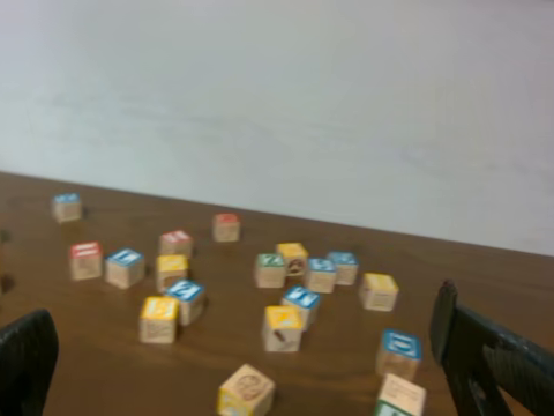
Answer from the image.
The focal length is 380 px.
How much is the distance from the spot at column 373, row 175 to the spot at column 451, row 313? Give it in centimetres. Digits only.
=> 53.7
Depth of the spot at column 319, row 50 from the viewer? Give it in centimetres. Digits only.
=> 54.7
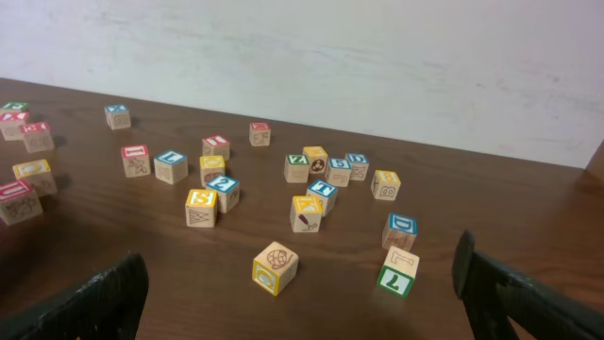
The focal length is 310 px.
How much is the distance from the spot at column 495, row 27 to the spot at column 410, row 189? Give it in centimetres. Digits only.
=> 31.9
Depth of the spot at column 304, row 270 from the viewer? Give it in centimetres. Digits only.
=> 30.5
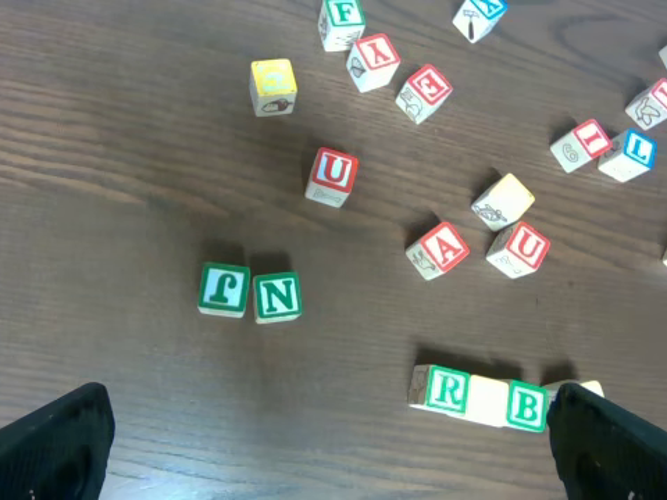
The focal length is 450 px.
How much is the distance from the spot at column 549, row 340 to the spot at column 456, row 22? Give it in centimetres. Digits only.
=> 30.1
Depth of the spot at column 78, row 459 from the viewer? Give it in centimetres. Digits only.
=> 8.6
